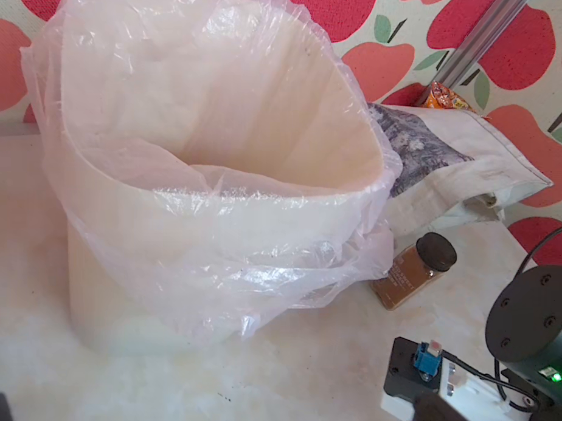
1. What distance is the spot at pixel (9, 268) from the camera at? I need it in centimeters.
About 38.4 cm.
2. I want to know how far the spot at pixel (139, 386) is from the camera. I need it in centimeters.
It's roughly 38.2 cm from the lens.
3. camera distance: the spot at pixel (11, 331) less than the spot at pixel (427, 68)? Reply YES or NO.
YES
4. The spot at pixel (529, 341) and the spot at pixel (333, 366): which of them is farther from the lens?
I think the spot at pixel (333, 366).
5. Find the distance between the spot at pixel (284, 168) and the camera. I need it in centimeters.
37.7 cm from the camera.
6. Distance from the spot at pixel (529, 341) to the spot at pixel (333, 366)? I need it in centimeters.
Around 29.0 cm, point to point.
